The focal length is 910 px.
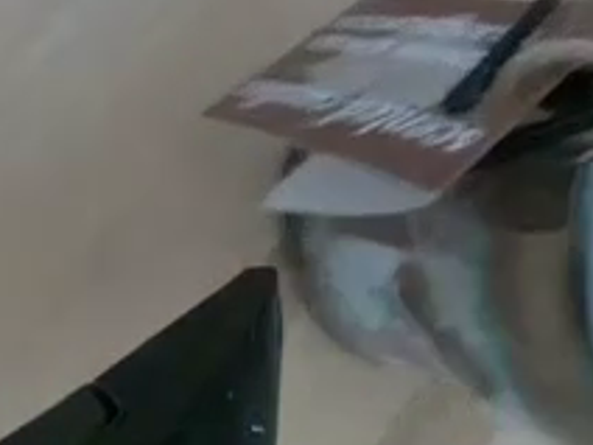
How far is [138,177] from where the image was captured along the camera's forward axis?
173mm

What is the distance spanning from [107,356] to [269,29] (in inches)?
2.75

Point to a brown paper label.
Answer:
[398,104]

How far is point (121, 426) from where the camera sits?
0.071 m

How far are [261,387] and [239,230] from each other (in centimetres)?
8.9

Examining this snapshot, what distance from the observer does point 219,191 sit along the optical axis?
0.179 meters

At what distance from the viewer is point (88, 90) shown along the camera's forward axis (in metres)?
0.167

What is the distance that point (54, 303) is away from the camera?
169 millimetres

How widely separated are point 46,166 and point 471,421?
0.109 metres

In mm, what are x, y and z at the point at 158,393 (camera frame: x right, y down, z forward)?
(-11, 14, 76)

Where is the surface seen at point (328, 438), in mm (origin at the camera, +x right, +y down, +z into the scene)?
(7, 45, 194)

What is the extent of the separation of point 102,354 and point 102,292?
11mm

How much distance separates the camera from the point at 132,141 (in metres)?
0.171

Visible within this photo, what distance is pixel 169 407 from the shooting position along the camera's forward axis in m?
0.074

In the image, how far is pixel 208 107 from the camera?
0.176 metres
